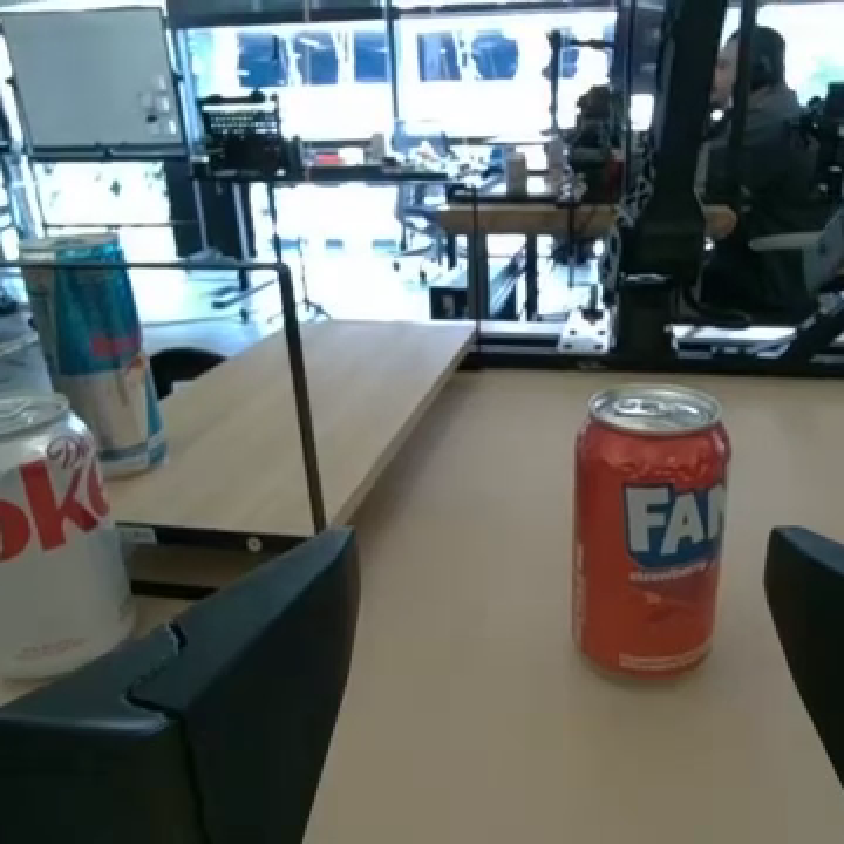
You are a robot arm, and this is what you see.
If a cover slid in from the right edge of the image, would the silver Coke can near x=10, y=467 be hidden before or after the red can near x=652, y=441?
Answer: after
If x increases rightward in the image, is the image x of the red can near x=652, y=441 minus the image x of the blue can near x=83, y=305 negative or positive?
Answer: positive
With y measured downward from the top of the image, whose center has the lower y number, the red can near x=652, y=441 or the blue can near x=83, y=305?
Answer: the blue can
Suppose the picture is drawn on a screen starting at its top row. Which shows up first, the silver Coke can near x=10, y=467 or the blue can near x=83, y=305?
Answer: the blue can
